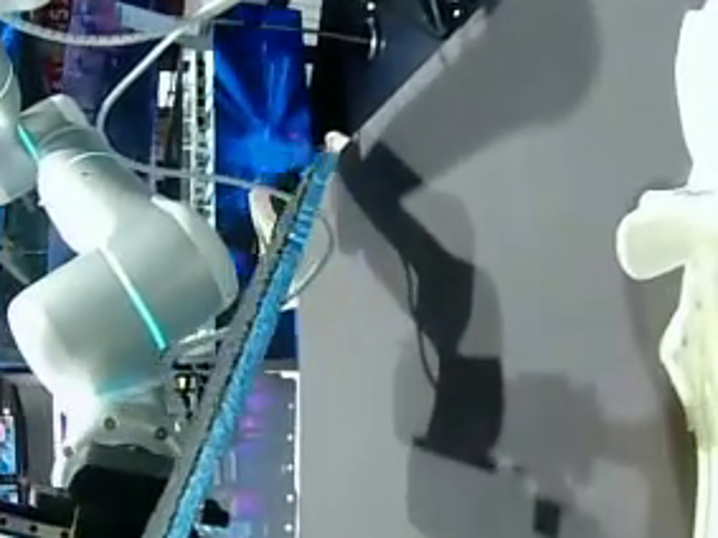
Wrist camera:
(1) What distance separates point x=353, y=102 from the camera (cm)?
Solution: 260.2 cm
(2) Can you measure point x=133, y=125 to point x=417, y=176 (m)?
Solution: 2.330 m
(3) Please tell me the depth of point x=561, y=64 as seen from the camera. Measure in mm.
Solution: 386 mm
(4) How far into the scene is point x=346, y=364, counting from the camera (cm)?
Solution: 76.9 cm
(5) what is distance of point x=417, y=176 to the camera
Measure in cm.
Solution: 60.3 cm
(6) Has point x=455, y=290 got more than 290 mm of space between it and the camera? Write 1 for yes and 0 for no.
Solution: 1
